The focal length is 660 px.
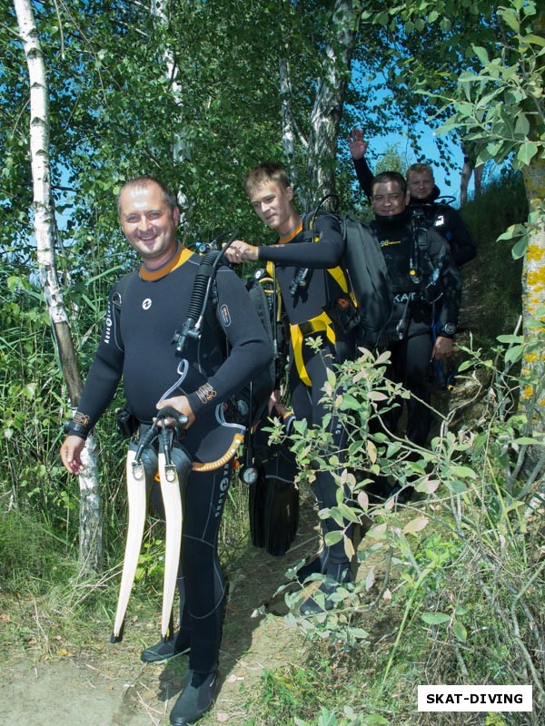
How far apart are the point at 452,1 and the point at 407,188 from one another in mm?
1397

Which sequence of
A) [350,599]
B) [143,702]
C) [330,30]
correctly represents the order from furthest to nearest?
[330,30]
[143,702]
[350,599]

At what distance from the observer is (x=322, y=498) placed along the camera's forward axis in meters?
3.91

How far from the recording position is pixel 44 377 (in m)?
4.48

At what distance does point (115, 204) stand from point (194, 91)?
1735 millimetres

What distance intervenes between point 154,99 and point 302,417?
94.5 inches

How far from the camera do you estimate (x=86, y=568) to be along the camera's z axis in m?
4.08

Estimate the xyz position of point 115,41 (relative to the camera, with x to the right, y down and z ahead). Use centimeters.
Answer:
(-117, -240, 493)

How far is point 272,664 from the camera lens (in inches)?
139

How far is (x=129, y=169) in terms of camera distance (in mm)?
4520

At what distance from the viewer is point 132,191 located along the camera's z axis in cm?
301

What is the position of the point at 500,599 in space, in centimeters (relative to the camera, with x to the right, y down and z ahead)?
(88, 91, 256)

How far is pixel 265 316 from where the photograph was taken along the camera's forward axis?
153 inches

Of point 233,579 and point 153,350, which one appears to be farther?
point 233,579

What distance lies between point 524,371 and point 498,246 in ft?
19.9

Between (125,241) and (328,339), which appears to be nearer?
(328,339)

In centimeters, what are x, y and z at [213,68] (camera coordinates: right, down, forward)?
(-50, -248, 557)

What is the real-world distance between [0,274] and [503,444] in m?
3.74

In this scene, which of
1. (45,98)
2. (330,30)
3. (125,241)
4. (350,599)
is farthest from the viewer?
(330,30)

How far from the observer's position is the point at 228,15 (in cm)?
599

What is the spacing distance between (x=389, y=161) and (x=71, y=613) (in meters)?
35.1

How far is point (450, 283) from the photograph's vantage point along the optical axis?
4695mm

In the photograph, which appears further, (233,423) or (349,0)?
(349,0)
